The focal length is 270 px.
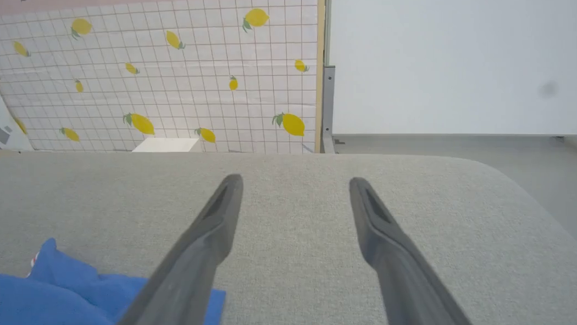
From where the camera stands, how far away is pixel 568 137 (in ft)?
3.403

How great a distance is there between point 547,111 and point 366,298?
1145 millimetres

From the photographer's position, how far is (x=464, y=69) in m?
0.884

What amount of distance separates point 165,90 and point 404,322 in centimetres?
97.5

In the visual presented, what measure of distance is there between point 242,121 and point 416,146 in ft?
2.218

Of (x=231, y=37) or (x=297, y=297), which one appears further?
(x=231, y=37)

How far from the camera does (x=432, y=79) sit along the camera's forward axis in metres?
0.906

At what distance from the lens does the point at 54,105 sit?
95.3 centimetres

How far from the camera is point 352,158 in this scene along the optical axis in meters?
0.472

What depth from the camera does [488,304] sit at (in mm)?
253

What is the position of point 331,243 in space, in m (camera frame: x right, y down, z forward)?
(0.049, 0.093, 0.311)

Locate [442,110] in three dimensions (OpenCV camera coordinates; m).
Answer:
(0.552, -0.186, 0.967)

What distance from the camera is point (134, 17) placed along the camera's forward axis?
0.772m

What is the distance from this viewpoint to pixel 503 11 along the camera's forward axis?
30.99 inches

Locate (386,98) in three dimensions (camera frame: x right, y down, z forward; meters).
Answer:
(0.345, -0.224, 0.947)

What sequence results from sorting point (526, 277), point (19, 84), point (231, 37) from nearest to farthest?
point (526, 277), point (231, 37), point (19, 84)

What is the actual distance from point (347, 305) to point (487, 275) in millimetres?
155

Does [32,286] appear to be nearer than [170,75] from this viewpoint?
Yes

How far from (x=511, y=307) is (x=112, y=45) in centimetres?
107.9

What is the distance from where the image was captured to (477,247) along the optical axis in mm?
309

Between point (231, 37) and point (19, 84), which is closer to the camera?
point (231, 37)

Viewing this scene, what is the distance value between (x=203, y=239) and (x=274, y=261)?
23.1 centimetres

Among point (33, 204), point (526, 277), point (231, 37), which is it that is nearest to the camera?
point (526, 277)
